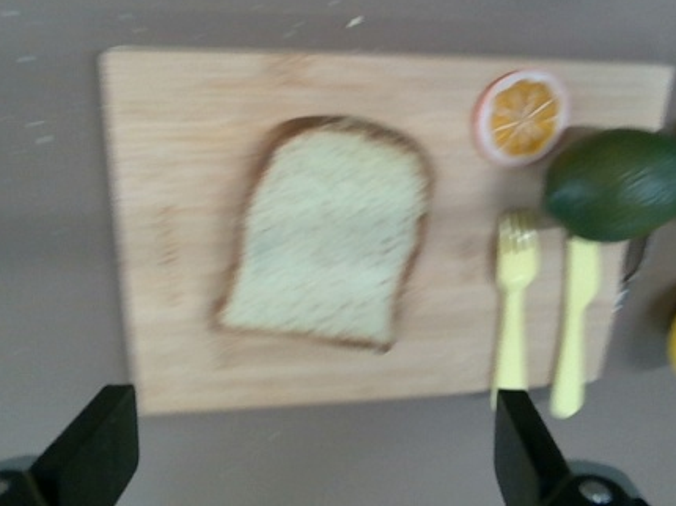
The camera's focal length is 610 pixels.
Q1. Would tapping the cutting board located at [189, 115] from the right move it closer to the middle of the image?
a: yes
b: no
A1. b

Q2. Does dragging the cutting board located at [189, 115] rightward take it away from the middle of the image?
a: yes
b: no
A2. b

